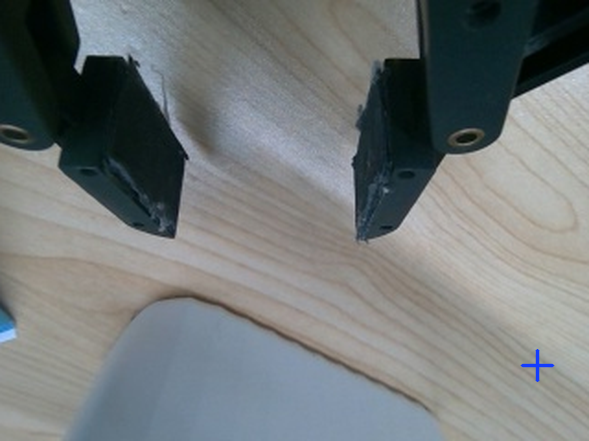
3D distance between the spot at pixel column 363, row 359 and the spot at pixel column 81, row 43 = 144 mm
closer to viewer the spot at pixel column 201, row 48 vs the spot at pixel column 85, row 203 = the spot at pixel column 201, row 48
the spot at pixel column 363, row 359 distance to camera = 163 mm
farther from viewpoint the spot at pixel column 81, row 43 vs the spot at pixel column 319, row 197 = the spot at pixel column 319, row 197
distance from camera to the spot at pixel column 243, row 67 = 105 mm
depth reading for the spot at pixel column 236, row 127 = 113 mm
